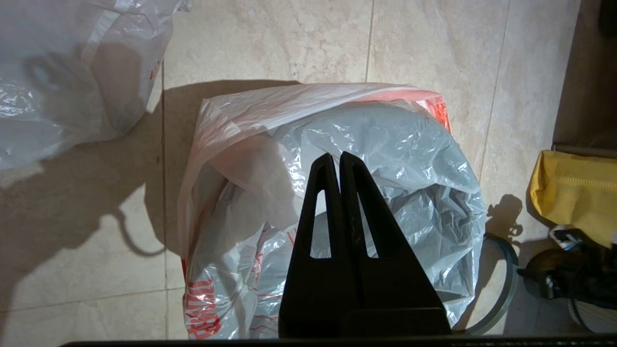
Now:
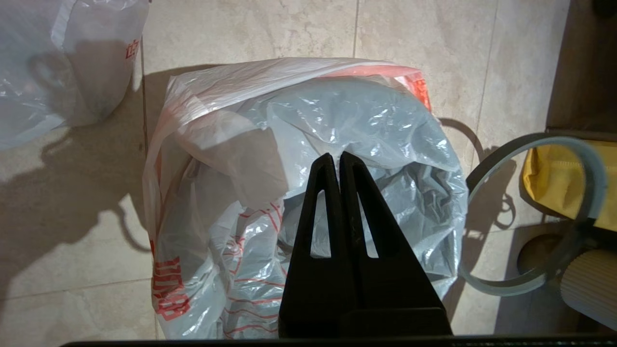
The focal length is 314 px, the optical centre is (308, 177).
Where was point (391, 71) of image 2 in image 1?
[414, 95]
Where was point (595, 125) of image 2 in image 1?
[602, 141]
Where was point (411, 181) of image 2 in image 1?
[429, 201]
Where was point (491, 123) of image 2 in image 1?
[499, 138]
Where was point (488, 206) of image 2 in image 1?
[498, 223]
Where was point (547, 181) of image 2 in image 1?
[554, 197]
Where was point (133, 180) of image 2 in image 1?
[151, 191]
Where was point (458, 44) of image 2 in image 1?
[467, 62]
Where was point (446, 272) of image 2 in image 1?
[464, 291]
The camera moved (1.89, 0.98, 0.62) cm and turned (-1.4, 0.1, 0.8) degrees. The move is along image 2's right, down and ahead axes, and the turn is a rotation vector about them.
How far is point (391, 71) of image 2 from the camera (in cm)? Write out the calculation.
In image 1: (414, 95)
Lens distortion: small
With the camera's turn undone = (414, 95) rotated by (1.4, -0.1, -0.8) degrees = (413, 85)
Parallax in x = 413 - 391 = 22 px
Pixels from centre = 413 - 308 = 105 px
Depth = (focal length × move right - pixels from centre × move ahead) / parallax = (314 × 1.89 - 105 × 0.62) / 22 = (593.46 - 65.1) / 22 = 528.36 / 22 = 24.0 cm
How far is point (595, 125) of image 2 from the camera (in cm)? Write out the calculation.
In image 1: (602, 141)
Lens distortion: small
With the camera's turn undone = (602, 141) rotated by (1.4, -0.1, -0.8) degrees = (601, 129)
Parallax in x = 601 - 595 = 6 px, too small to triangulate
Depth by eye ≈ 69.0 cm
